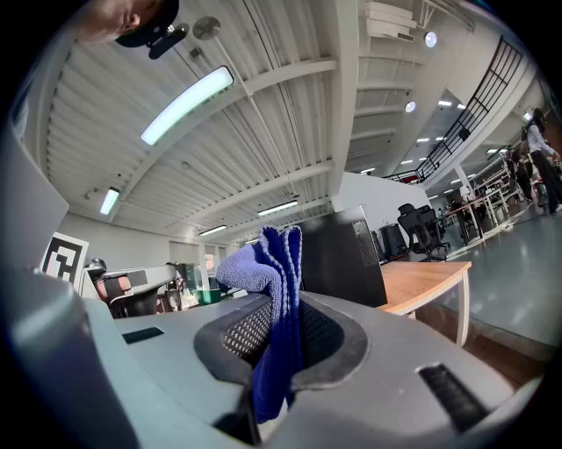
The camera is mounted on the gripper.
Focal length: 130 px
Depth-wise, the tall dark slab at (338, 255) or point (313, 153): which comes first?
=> tall dark slab at (338, 255)
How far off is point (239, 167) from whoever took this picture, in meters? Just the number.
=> 2.29
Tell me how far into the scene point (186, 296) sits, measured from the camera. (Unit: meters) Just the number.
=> 3.98
